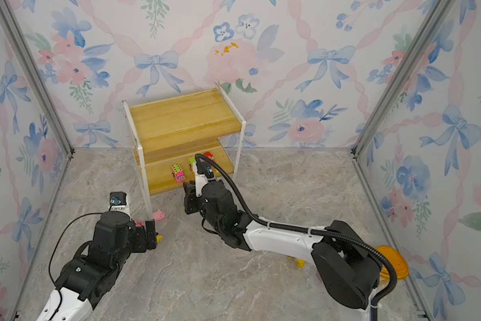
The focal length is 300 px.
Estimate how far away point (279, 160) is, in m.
1.204
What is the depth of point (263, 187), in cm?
111.9
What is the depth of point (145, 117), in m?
0.857
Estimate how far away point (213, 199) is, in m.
0.686
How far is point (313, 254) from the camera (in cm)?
51.3
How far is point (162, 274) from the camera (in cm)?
90.9
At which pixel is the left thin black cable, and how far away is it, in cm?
(60, 296), 49.7 cm
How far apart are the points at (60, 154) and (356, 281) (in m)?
1.132
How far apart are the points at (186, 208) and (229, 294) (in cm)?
29.0
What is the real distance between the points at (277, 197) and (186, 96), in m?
0.487
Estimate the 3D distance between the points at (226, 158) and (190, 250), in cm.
31.5
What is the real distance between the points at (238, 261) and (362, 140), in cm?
72.5
